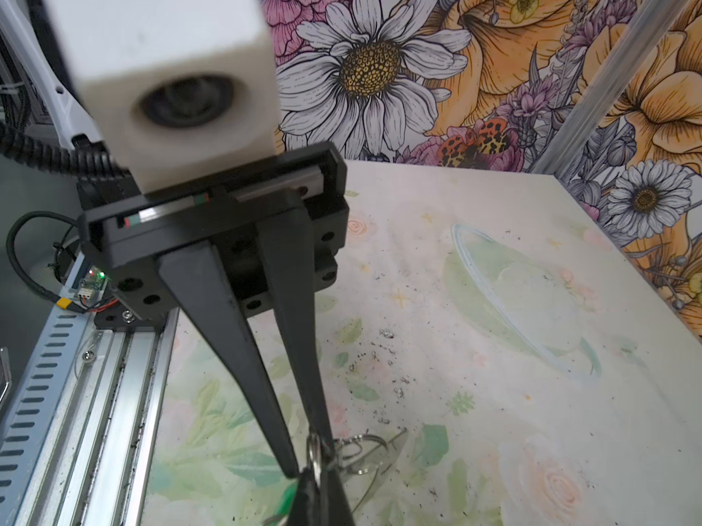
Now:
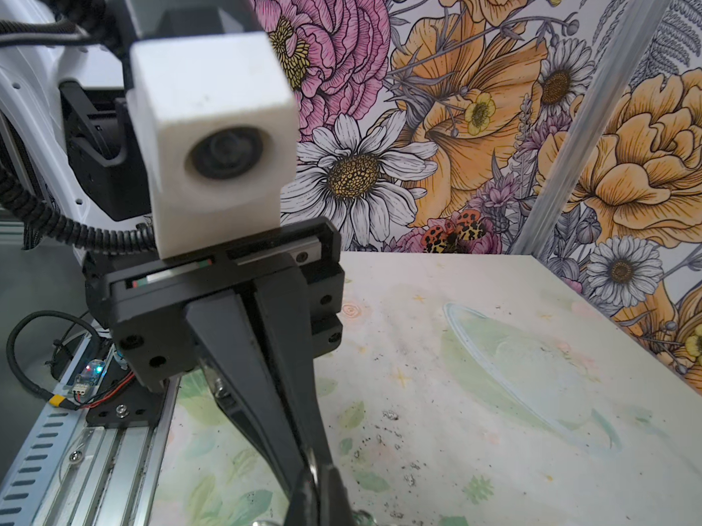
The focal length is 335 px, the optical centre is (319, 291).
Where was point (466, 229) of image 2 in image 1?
[488, 141]
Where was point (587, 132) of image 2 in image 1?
[651, 26]
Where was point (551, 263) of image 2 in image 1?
[573, 185]
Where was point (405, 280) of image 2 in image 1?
[414, 196]
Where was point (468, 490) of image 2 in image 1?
[451, 404]
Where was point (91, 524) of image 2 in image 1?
[109, 414]
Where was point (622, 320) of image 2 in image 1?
[632, 252]
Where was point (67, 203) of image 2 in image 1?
[46, 89]
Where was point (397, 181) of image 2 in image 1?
[419, 79]
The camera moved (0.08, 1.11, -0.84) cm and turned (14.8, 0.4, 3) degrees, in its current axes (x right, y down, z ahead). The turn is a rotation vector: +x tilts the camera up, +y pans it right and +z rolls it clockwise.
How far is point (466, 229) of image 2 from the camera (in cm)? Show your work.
In image 1: (488, 141)
Lens distortion: small, but non-square pixels can throw off triangulation
Depth by eye ≈ 75.8 cm
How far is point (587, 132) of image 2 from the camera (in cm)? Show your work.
In image 1: (651, 26)
Lens distortion: small, but non-square pixels can throw off triangulation
Depth by eye ≈ 66.4 cm
